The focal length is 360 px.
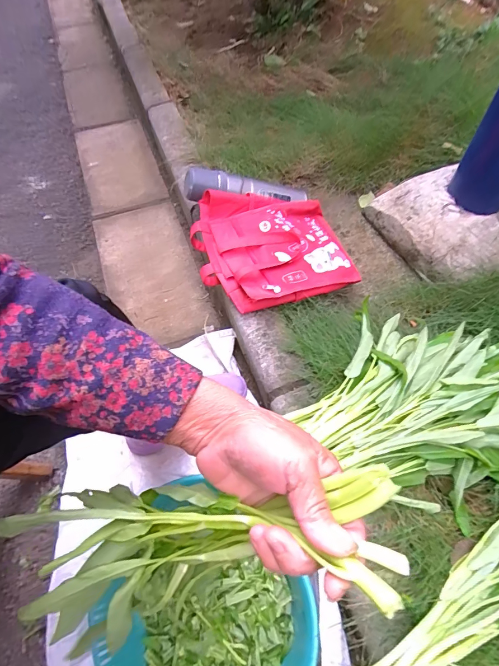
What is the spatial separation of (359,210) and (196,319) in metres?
0.51

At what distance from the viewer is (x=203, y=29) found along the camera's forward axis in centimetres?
145.9

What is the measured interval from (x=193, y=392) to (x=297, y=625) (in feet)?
1.63

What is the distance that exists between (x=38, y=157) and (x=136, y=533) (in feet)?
4.66

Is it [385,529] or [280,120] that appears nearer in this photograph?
[385,529]

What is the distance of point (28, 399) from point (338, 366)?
473 mm

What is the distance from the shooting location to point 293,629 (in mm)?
526

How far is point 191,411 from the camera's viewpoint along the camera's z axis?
240 mm

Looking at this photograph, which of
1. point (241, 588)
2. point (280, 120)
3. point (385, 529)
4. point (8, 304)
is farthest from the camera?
point (280, 120)

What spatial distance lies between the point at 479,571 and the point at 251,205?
0.71 m

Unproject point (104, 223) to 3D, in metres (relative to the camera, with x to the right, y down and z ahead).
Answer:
(-0.429, -0.325, 1.059)

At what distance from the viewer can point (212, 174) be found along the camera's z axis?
0.76 meters

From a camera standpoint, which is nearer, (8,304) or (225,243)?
(8,304)

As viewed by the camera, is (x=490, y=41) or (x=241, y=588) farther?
(x=490, y=41)

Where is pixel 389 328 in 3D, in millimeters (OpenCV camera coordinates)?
(254, -8, 652)

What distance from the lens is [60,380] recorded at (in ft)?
0.74

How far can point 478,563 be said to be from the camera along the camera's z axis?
1.459ft

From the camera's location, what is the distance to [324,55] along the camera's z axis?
1.28 meters

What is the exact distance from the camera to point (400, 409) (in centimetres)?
53.4

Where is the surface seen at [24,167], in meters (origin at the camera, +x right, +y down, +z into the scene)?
(-0.773, -0.569, 1.233)

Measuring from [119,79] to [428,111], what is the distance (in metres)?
1.29

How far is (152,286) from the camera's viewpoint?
2.989 feet

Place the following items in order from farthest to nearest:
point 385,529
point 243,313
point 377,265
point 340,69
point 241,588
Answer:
point 340,69, point 377,265, point 243,313, point 241,588, point 385,529
